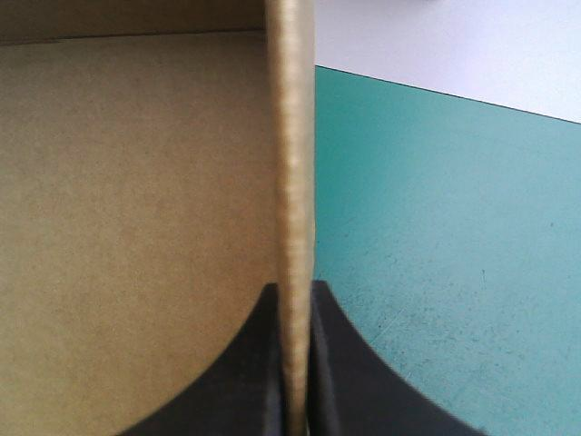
Next: the spot at pixel (371, 64) or the spot at pixel (212, 97), which is closer to the camera? -> The spot at pixel (212, 97).
is the camera less than 100 centimetres away from the spot at pixel (375, 217) -> Yes.
How far back from the lens is the spot at pixel (472, 205), in centimetres? Roughly is fine. Don't use digits. -> Forty-nine centimetres.
Tell me if the spot at pixel (489, 283) is nearer to the camera than 20 centimetres. -> No.
